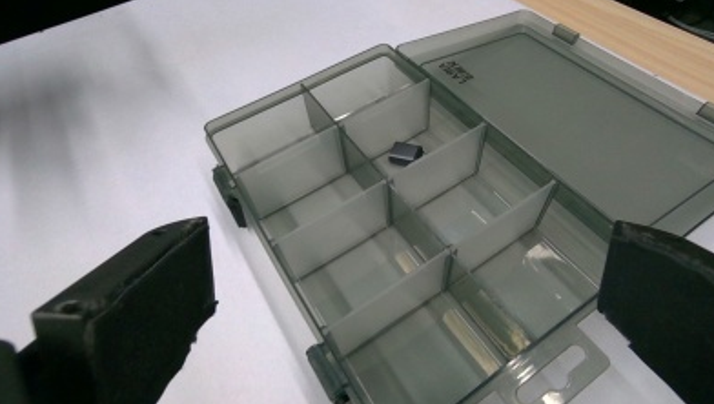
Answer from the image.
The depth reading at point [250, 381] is 18.7 cm.
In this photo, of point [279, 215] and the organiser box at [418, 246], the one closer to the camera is the organiser box at [418, 246].
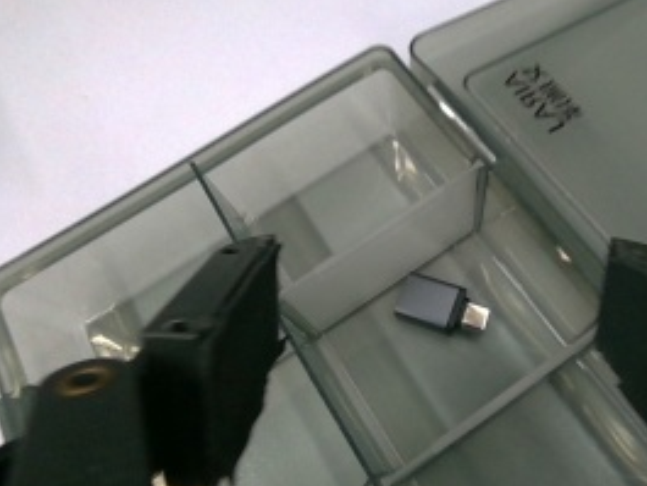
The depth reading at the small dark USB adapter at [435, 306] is 15.4 cm.
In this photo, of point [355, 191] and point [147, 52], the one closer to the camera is point [355, 191].
